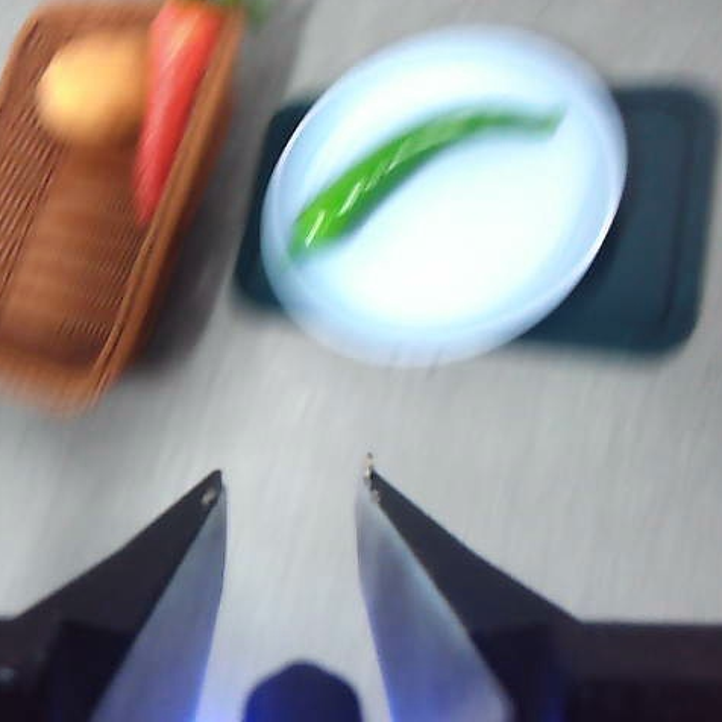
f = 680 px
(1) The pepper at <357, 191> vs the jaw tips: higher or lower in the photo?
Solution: The pepper at <357, 191> is higher in the photo.
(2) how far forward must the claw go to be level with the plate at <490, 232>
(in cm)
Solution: Approximately 28.2 cm.
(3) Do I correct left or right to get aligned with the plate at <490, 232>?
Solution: Hmm, right.
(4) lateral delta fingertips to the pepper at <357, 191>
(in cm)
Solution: 3.7 cm to the right to line up with the pepper at <357, 191>.
